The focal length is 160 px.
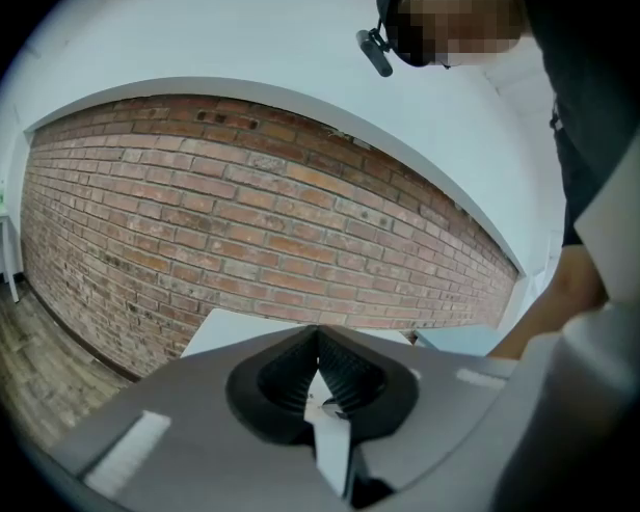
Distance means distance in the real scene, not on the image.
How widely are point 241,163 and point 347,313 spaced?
64.3 centimetres

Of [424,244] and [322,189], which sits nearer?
[322,189]

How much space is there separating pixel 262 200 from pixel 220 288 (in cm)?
31.6

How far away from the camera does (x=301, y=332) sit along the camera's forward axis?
0.310ft

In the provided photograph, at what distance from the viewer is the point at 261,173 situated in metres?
0.42

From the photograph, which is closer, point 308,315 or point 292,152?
point 292,152

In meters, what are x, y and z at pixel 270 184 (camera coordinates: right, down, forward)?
(-0.150, -0.218, 0.439)

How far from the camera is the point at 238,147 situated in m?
0.39

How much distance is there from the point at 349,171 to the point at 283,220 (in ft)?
0.91

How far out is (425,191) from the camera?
570mm

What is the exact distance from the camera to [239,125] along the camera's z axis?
37.2 centimetres

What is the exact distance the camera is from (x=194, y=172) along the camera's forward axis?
0.37 m

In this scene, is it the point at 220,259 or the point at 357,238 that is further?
the point at 357,238

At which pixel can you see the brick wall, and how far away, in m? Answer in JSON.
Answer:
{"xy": [247, 214], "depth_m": 0.442}

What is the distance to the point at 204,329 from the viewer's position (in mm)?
355

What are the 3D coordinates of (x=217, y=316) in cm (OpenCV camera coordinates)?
(-32.6, 19.4, 43.2)

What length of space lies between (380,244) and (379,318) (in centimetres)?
32.9

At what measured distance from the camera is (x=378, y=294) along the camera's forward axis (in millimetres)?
612
